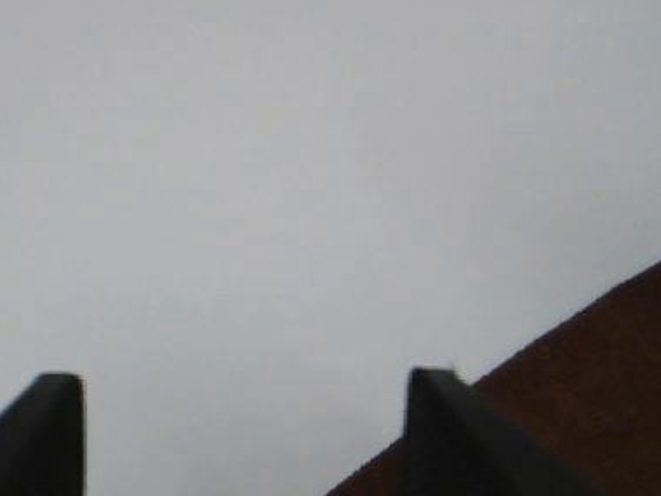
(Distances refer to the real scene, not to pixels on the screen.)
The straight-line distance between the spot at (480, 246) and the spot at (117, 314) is 13.6 centimetres.
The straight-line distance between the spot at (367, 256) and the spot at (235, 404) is 7.8 centimetres.
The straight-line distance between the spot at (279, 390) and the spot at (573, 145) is 16.1 centimetres.
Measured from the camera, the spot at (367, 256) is 32.2 centimetres away.
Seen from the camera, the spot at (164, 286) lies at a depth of 32.4 centimetres.
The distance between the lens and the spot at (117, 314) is 31.6 centimetres.
